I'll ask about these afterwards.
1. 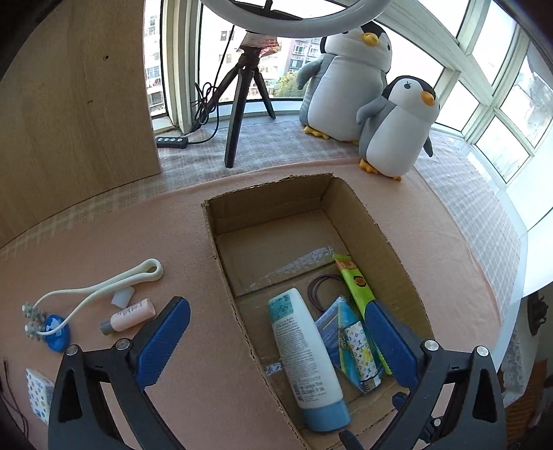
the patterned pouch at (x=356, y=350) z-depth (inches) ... 7.2
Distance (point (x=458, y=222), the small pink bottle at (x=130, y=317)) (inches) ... 24.9
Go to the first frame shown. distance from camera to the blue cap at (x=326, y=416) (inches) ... 5.2
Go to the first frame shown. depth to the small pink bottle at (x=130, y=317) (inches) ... 6.7
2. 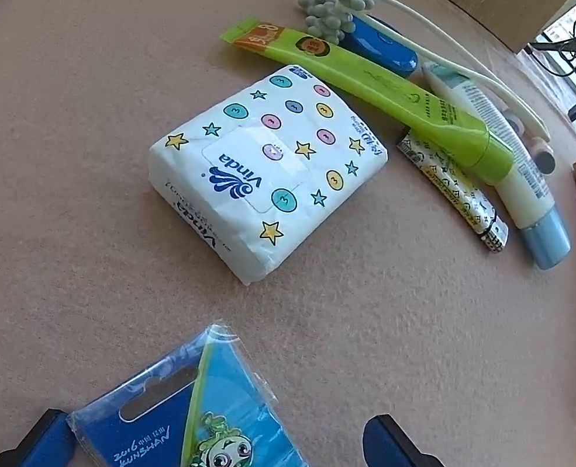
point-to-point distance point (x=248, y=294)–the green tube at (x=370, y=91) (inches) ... 3.8
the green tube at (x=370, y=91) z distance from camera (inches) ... 5.5
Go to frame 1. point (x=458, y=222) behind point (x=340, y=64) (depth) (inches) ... 3.6
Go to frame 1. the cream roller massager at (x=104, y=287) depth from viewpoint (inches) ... 6.8
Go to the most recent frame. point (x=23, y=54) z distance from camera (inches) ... 4.1
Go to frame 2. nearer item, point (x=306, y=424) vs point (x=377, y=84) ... point (x=306, y=424)
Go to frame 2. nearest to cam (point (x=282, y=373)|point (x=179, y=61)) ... point (x=282, y=373)
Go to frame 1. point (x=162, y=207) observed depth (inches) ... 10.3
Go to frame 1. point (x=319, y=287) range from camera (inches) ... 9.4
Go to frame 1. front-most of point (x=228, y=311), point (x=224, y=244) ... point (x=228, y=311)
